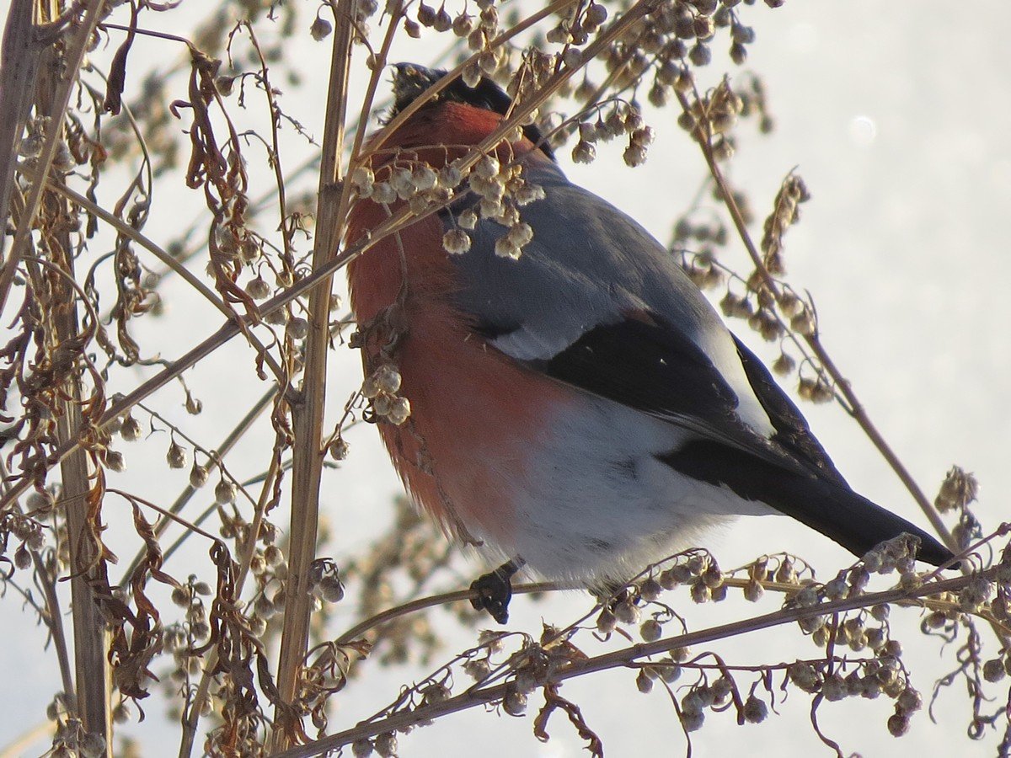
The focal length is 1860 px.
Before the grasp: does the bird fit within a 0.05 m grip aperture? Answer yes or no.
No
From where this photo was taken, how far away is the dried plant stem at (820,348)? Roughly is fine. Reply in plain English.
The camera's distance to the dried plant stem at (820,348) comes out to 0.37 m.
What's the z-distance of the bird from the camera? Roughly is fine. Reply in plain English.
Seen from the camera, the bird lies at a depth of 0.38 m.
